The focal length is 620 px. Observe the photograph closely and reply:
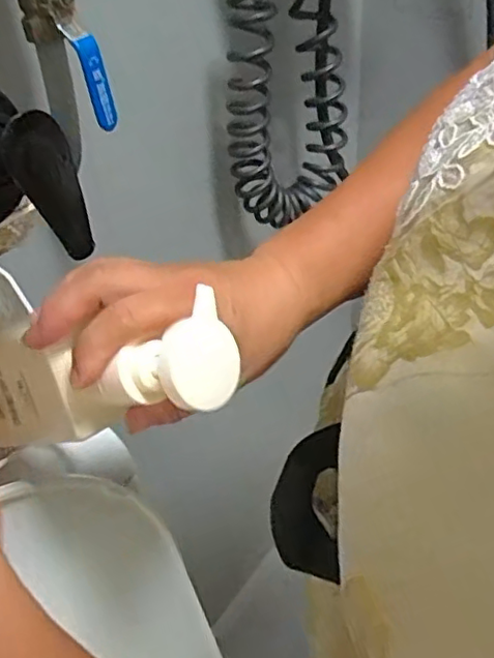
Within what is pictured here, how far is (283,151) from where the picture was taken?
0.81 m

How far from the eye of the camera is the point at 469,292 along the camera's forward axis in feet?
0.69

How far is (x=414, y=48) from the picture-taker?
0.84 m

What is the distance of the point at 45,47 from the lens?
39.3 centimetres

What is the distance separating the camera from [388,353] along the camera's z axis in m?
0.22

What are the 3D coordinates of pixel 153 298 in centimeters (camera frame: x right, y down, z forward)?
(-4.4, -1.6, 29.4)

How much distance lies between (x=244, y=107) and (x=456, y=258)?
46.0 centimetres

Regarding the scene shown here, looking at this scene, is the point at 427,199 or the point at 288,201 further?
the point at 288,201

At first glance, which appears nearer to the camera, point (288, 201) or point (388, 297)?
point (388, 297)

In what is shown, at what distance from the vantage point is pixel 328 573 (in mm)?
285

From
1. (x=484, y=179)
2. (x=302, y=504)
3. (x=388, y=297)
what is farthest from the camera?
(x=302, y=504)

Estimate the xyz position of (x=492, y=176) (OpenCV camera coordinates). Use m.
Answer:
(0.081, -0.052, 0.204)

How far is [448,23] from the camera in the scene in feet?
2.71

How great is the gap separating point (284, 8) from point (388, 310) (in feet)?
1.60

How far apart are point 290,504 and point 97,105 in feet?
0.95

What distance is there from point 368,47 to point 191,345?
0.72 m

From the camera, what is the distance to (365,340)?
0.23m

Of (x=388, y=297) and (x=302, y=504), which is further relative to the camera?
(x=302, y=504)

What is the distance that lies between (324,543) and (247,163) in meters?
0.48

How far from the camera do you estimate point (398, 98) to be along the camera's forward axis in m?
0.89

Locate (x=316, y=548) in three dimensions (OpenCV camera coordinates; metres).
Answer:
(0.031, 0.095, 0.292)

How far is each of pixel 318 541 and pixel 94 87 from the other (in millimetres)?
311

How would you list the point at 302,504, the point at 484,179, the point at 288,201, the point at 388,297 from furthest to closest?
the point at 288,201
the point at 302,504
the point at 388,297
the point at 484,179
